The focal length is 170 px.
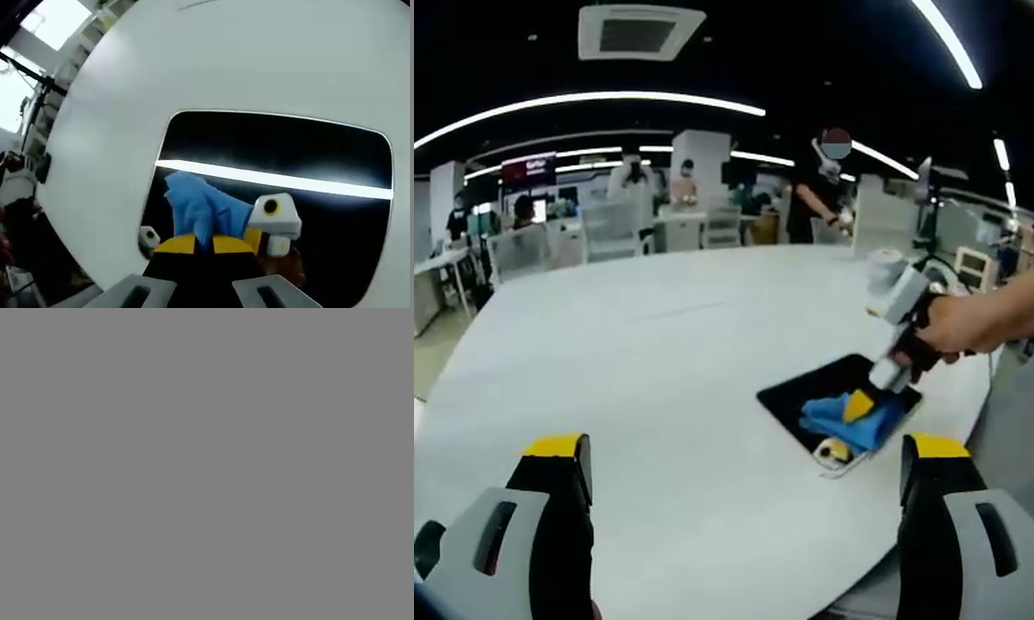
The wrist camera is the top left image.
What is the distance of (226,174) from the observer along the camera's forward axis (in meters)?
0.138

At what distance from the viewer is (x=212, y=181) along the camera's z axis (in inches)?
5.54

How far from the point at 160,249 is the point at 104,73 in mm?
410

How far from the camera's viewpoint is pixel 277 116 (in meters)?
0.135

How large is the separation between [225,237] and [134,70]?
0.294 m

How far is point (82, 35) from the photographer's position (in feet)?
8.032

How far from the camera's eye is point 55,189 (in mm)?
277

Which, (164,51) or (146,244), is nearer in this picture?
(146,244)

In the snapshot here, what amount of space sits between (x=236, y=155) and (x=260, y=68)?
0.104 m

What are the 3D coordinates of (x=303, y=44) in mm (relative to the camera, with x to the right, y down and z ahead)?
(123, -135, 150)

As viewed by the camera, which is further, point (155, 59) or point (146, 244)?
point (155, 59)

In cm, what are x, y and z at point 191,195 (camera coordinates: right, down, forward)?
(-0.9, 2.9, 11.6)

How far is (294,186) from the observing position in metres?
0.114

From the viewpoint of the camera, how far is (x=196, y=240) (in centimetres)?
9.4

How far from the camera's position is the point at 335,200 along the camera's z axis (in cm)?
9.7

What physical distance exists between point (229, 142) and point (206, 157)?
0.024 metres

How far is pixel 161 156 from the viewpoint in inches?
6.68

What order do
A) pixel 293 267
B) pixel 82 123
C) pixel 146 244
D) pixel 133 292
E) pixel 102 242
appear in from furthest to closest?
pixel 82 123
pixel 102 242
pixel 146 244
pixel 293 267
pixel 133 292

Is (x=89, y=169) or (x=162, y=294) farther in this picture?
(x=89, y=169)

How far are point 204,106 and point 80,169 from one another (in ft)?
0.800

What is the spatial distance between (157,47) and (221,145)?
241mm

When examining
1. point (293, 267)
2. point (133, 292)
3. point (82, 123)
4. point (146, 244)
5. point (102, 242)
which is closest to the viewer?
point (133, 292)

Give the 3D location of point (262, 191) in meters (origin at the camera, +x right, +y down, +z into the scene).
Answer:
(0.045, 0.028, 0.123)
